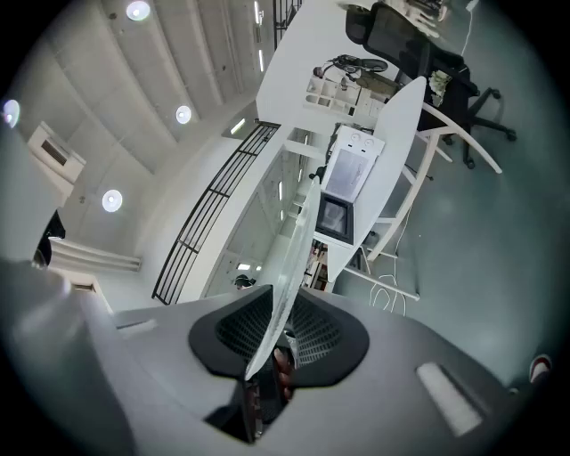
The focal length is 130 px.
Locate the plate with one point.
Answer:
(283, 295)

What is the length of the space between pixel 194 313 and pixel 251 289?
0.145ft

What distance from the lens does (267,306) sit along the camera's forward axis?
0.096m

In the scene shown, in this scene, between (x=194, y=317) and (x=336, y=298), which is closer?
(x=194, y=317)

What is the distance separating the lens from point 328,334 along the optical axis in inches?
2.51

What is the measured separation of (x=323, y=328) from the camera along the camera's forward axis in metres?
0.068

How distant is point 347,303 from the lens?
76 millimetres

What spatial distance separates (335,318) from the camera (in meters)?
0.064

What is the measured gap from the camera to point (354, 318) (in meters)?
0.062

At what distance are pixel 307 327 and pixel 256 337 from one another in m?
0.039

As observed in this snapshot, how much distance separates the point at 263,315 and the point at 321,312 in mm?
47

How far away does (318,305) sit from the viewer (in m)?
0.077

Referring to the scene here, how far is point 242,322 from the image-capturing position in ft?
0.234

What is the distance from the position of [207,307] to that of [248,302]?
0.025 m

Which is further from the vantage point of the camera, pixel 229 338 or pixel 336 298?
pixel 336 298

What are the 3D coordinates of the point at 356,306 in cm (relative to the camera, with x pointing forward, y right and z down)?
(7.1, 4.4, 5.1)

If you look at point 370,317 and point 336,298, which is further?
point 336,298

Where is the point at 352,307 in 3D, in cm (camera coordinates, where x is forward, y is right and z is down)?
(7.1, 4.1, 5.1)
